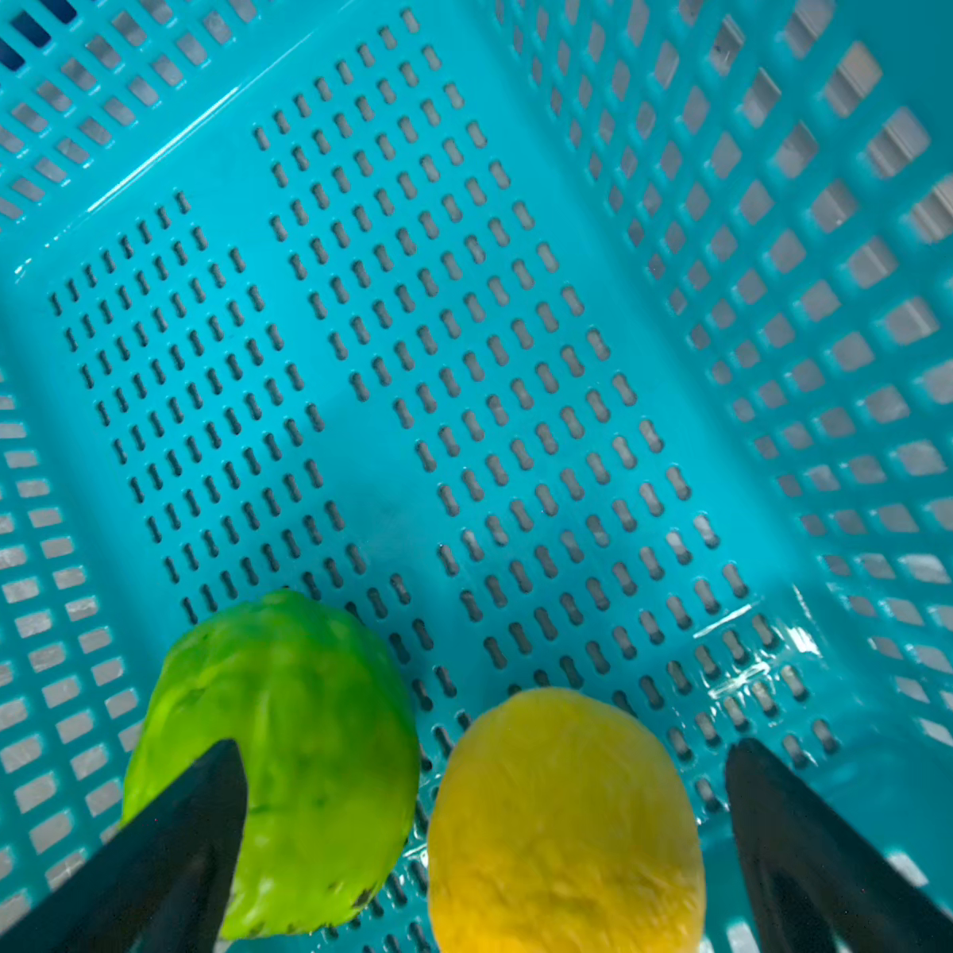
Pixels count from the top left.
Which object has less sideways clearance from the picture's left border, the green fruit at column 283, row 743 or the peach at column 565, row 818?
the green fruit
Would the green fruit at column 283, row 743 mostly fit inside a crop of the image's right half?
no
